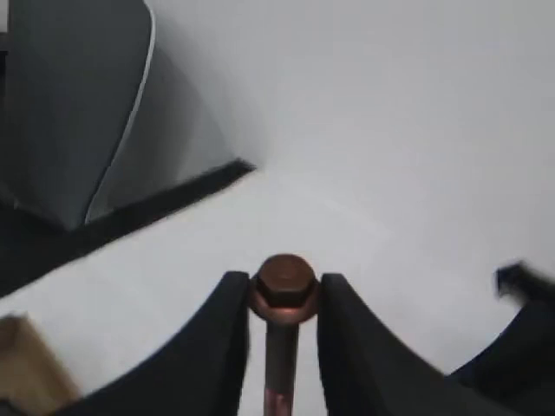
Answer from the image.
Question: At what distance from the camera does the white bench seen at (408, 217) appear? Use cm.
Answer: Roughly 70.8 centimeters.

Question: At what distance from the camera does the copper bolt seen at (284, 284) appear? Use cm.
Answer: Roughly 11.2 centimeters.

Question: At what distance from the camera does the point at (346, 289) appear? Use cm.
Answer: Roughly 10.5 centimeters.

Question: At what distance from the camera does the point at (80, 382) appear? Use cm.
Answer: Roughly 40.7 centimeters.

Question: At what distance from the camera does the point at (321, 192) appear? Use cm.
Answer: Roughly 78.8 centimeters.

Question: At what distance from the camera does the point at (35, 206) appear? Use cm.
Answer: Roughly 100.7 centimeters.

